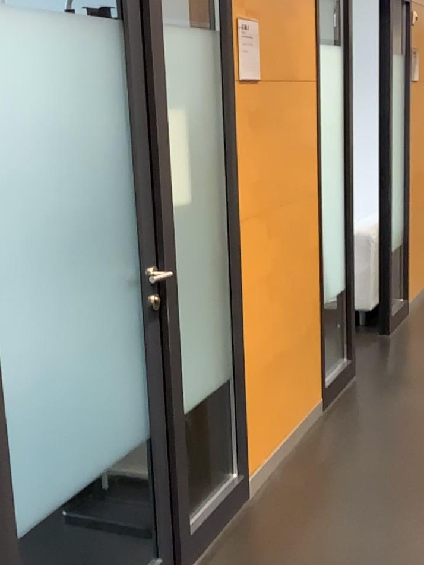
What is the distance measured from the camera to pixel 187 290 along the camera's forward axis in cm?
320

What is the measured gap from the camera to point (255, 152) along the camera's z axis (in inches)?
144

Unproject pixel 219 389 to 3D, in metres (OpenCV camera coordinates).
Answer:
(0.03, 0.39, 3.48)

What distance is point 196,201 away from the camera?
3.24 meters

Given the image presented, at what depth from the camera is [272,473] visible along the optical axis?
394 cm

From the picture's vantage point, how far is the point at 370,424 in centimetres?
444

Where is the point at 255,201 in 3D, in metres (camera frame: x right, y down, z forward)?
(0.16, -0.31, 3.67)

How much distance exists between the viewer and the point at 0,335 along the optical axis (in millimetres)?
2165

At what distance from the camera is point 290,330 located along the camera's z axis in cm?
416

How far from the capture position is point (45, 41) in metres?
2.31

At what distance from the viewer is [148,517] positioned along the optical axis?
3.43 meters

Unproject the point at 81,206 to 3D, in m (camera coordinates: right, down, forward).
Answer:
(-0.34, -0.20, 2.51)
